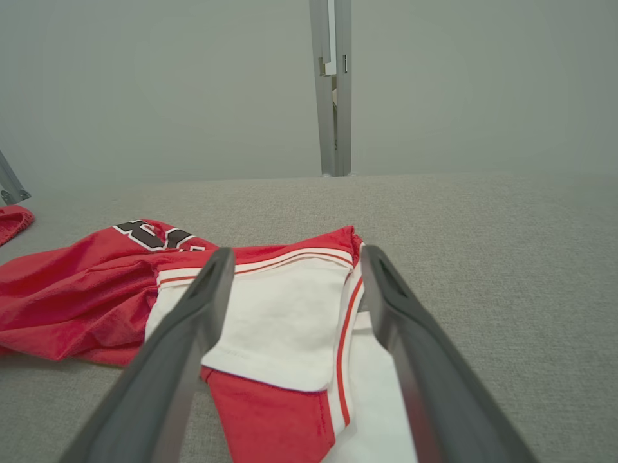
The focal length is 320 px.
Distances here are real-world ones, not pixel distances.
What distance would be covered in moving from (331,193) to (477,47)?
449mm

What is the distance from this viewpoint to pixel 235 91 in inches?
27.90

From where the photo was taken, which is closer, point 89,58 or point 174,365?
point 174,365

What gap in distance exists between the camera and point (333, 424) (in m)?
0.182

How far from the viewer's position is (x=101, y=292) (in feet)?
0.818

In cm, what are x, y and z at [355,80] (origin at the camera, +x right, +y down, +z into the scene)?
(9.7, -31.8, 67.4)

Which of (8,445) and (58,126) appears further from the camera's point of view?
(58,126)

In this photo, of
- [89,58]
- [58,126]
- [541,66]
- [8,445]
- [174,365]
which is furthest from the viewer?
[58,126]

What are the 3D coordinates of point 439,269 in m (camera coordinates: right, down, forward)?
(0.117, 0.035, 0.294)

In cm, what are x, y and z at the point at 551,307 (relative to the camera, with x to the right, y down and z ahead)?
(18.7, 5.9, 25.4)

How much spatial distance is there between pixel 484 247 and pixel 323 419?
0.752 feet

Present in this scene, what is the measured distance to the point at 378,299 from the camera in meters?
0.088

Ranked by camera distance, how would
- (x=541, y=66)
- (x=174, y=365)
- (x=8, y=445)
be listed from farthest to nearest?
(x=541, y=66), (x=8, y=445), (x=174, y=365)

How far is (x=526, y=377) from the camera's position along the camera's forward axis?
0.697ft

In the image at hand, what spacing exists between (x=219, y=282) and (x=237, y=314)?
0.455ft

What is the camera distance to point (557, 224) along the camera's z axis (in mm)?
342

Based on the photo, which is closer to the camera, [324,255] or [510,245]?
[324,255]

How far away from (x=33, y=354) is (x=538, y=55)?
862 millimetres

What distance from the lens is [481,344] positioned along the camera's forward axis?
23.3cm

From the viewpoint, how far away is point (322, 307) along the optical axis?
227 millimetres

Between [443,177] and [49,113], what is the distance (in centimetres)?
96.9

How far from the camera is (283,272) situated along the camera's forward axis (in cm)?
24.8

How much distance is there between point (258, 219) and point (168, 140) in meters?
0.545
